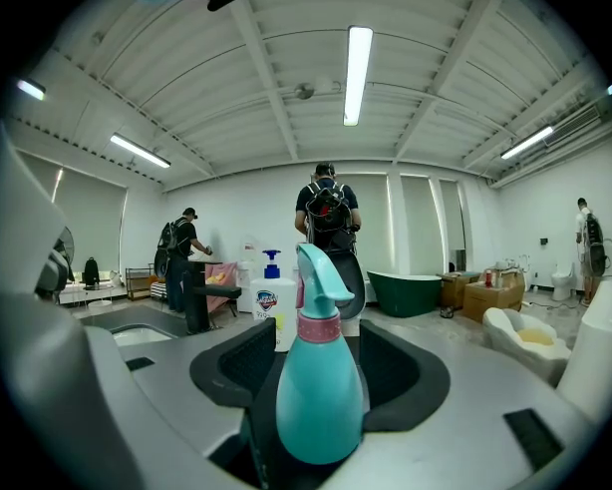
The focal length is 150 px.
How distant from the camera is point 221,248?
284.4 centimetres

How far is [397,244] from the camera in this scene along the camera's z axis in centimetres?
248.6

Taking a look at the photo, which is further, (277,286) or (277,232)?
(277,232)

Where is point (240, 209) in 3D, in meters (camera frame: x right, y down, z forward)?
(-1.314, -0.720, 2.870)

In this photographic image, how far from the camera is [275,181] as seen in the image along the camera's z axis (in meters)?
2.84

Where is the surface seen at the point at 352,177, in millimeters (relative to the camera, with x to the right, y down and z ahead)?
(908, -1348, 2752)

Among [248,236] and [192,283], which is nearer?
[192,283]

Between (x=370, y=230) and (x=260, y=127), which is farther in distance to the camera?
(x=370, y=230)

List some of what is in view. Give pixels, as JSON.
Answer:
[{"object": "spray bottle", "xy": [321, 389]}]

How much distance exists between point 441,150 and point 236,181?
14.026 ft

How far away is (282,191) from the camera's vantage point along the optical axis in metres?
2.81

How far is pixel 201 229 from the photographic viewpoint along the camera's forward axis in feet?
9.66

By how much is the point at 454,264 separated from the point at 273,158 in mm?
4292

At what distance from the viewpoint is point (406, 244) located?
2455 millimetres

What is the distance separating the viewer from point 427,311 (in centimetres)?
182.1

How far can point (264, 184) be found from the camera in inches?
112.65

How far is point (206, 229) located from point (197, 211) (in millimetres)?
545

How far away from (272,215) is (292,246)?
0.72 m
